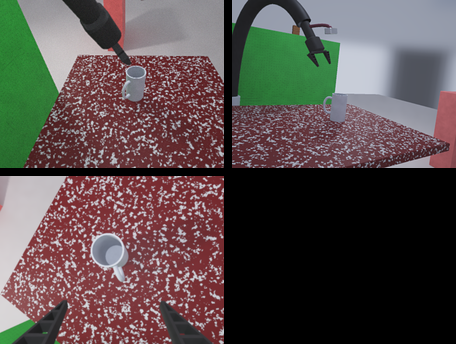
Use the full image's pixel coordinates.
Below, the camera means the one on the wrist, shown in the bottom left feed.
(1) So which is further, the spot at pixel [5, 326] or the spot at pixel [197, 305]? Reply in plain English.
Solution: Farther: the spot at pixel [5, 326]
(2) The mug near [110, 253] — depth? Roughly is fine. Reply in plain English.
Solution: I'd say 36 cm.
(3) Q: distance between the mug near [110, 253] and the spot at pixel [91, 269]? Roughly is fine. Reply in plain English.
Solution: Close to 7 cm.
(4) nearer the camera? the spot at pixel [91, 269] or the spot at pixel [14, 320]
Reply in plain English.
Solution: The spot at pixel [91, 269] sits closer.
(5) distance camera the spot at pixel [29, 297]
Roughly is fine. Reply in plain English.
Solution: It's about 41 cm away.
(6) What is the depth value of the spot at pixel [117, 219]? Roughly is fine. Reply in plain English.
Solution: 37 cm.
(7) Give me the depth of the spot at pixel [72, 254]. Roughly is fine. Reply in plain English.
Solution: Roughly 39 cm.
